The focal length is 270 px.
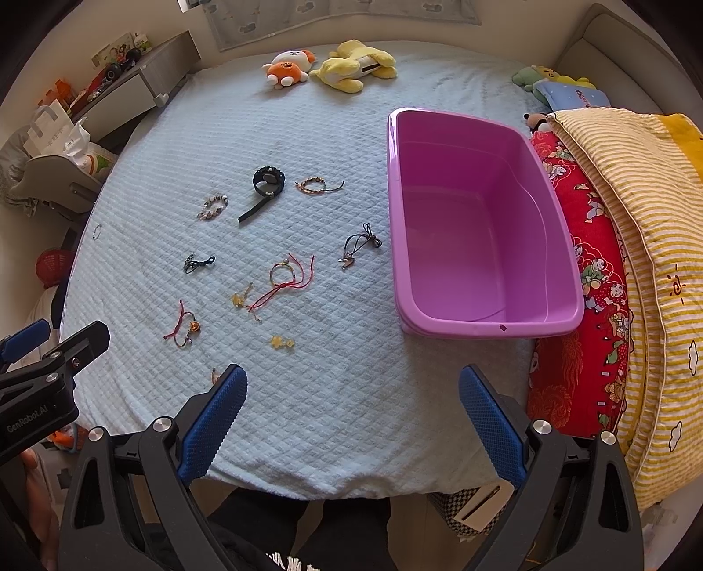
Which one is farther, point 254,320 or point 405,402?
point 254,320

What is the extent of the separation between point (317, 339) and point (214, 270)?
0.25m

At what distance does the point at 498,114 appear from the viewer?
58.8 cm

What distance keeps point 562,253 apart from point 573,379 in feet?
0.57

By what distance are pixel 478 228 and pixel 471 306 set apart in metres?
0.17

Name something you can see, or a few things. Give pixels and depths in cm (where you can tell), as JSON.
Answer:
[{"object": "yellow striped blanket", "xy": [645, 245]}, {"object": "red pillow", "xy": [584, 272], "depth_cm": 27.7}, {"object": "empty purple bin", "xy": [474, 228], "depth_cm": 48.2}]

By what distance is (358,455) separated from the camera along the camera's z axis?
0.38 metres

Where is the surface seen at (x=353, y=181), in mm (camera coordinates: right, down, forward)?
(1, -245, 519)

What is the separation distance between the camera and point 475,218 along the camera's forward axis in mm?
488

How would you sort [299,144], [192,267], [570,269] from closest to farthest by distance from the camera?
[570,269]
[192,267]
[299,144]

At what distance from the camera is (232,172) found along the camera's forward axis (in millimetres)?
544

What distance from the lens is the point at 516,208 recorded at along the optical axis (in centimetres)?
39.0

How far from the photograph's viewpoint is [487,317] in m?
0.43

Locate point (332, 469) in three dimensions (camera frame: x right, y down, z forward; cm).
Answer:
(-3.3, 27.2, 37.1)

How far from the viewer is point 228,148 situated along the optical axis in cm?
57.0

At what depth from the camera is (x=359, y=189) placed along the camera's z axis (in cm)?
51.1

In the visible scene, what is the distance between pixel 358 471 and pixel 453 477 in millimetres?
163

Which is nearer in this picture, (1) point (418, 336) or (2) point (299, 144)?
(1) point (418, 336)
